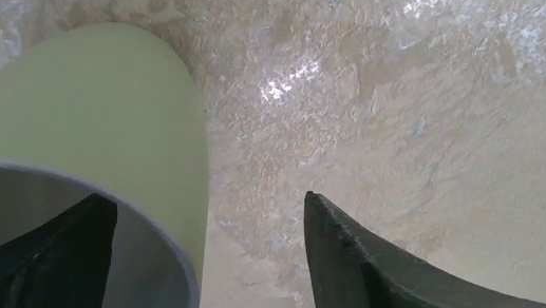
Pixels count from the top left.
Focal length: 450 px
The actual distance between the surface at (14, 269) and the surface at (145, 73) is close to 0.070 m.
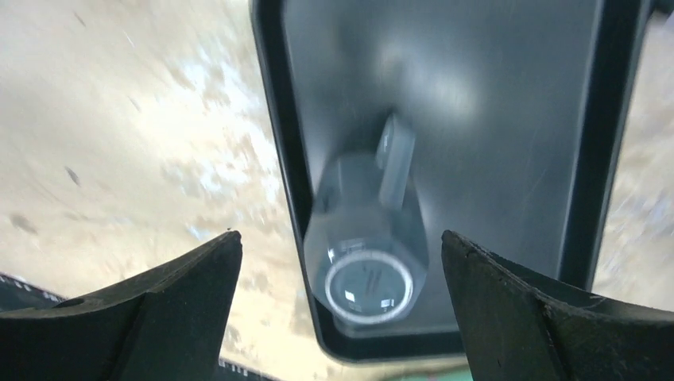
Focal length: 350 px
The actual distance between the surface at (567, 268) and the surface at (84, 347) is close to 0.341 m.
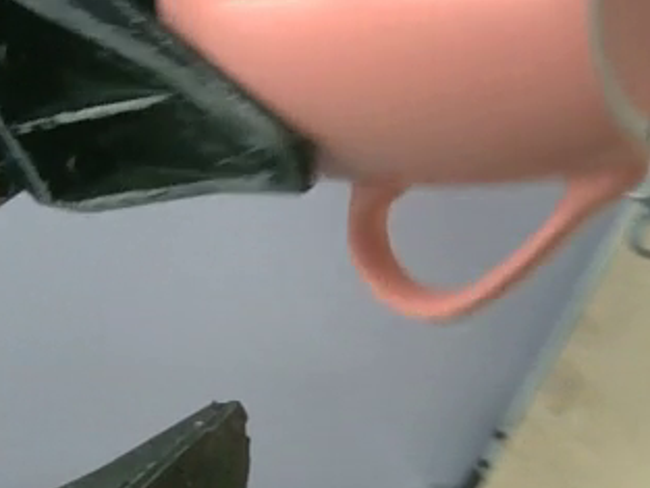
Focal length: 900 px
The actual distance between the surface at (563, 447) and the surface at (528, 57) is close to 0.577 m.
